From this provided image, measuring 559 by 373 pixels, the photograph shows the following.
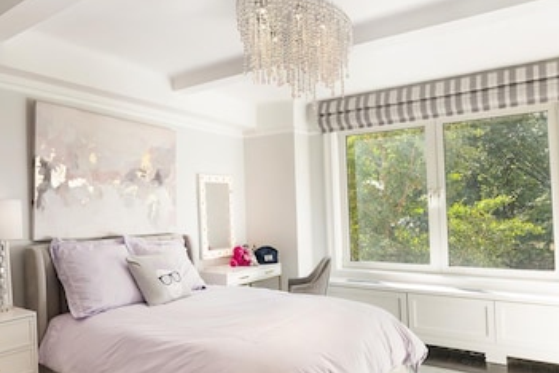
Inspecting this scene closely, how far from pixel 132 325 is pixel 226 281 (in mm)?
1739

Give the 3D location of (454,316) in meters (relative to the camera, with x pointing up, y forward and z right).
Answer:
(-1.16, 4.13, 1.50)

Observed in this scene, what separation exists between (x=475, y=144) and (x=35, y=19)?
12.4ft

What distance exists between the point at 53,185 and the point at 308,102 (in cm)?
294

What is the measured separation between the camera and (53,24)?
2867 mm

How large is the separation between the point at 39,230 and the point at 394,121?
337 centimetres

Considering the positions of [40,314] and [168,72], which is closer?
[40,314]

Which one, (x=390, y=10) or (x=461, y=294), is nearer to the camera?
(x=390, y=10)

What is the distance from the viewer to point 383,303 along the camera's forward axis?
4.44 m

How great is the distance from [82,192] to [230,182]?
192cm

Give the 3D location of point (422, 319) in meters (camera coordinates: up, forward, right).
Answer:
(-1.22, 4.24, 1.27)

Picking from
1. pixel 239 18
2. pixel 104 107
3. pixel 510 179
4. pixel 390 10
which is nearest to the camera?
pixel 239 18

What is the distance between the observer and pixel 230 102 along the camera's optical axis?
15.8ft

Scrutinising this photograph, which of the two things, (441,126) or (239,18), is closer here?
(239,18)

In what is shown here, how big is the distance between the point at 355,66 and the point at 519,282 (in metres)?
2.34

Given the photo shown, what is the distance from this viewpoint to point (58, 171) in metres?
3.13

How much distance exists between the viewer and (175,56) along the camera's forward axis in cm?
358

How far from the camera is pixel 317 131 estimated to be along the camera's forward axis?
5166 mm

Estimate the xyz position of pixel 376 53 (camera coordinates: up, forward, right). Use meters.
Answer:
(0.98, 3.67, 0.70)

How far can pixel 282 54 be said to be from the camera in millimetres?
2502

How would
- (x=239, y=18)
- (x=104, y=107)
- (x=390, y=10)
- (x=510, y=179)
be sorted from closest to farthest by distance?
(x=239, y=18) < (x=390, y=10) < (x=104, y=107) < (x=510, y=179)

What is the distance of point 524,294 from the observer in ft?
13.3

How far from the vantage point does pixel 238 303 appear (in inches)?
118
